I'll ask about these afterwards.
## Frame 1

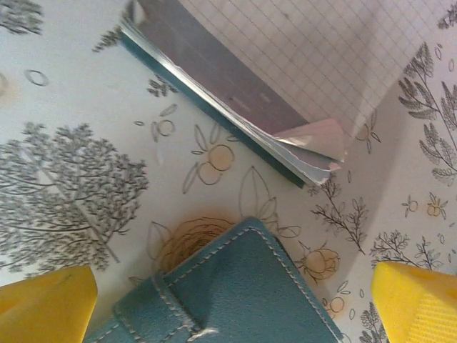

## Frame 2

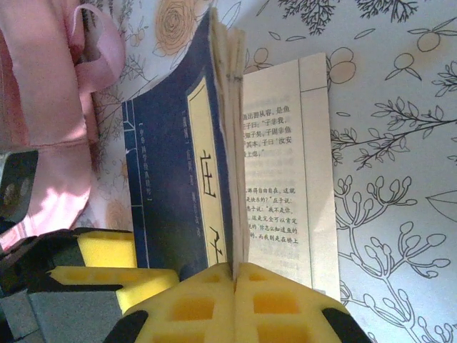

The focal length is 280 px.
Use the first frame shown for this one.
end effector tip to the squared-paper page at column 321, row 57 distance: 3 inches
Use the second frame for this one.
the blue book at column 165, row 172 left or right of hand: Left
